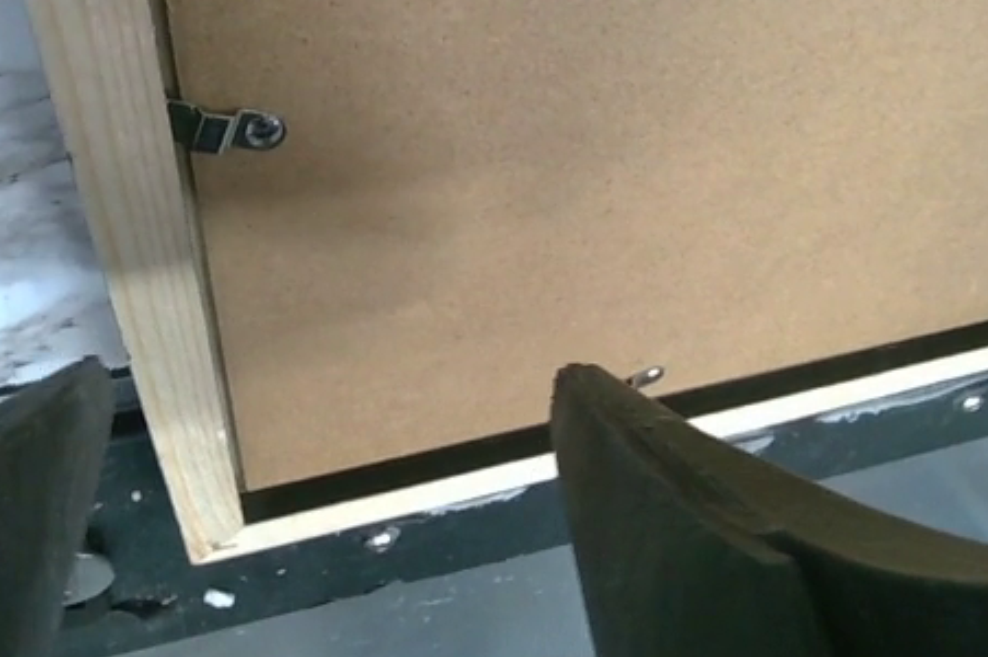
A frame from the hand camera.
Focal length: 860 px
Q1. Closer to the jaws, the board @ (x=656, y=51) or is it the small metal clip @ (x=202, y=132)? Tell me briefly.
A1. The small metal clip, it's closer.

